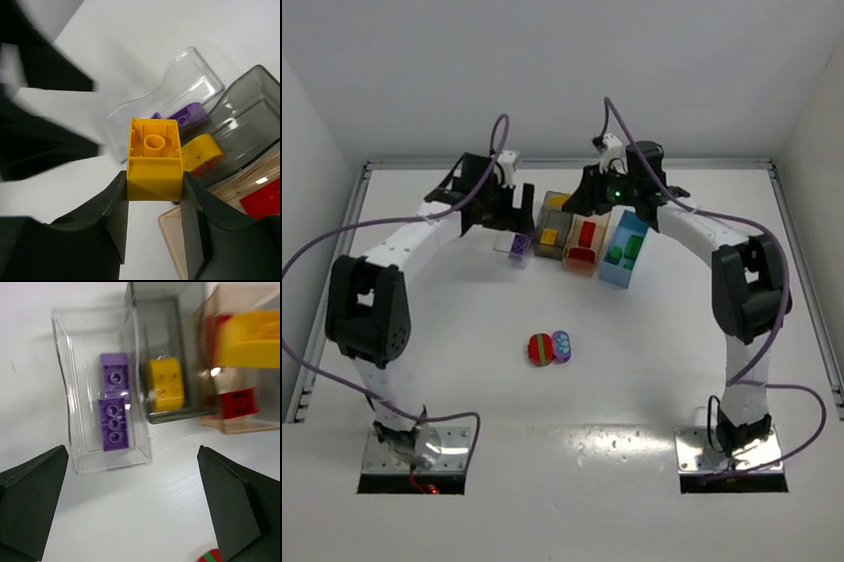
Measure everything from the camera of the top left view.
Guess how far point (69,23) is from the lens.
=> 58.1 cm
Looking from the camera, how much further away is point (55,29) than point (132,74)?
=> 19.8 cm
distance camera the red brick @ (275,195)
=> 23.0 cm
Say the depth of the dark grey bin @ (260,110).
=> 27.9 cm
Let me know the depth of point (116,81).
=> 43.8 cm
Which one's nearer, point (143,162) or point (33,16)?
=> point (143,162)
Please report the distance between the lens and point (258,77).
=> 23.6 cm
